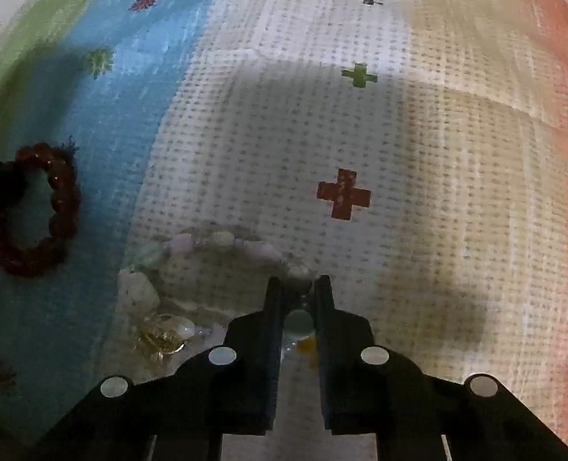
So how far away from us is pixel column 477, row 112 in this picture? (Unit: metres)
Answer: 0.137 metres
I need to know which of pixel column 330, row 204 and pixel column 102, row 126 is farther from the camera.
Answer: Pixel column 102, row 126
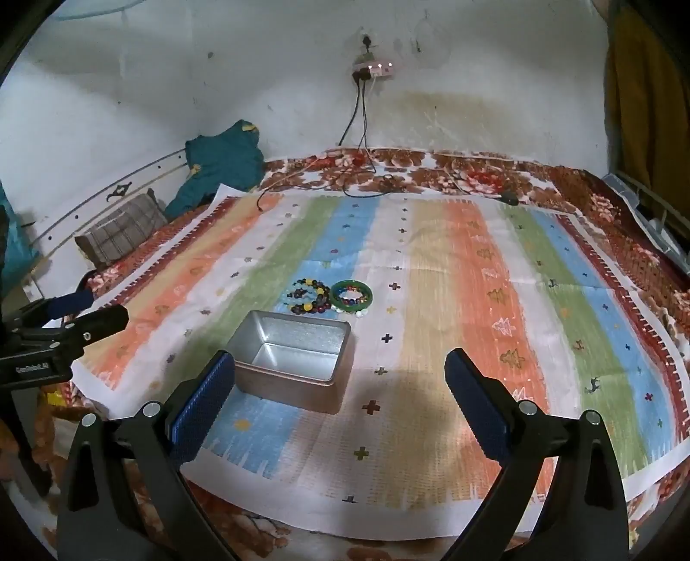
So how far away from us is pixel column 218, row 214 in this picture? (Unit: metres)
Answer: 0.857 metres
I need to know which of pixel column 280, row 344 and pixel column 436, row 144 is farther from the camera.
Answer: Pixel column 436, row 144
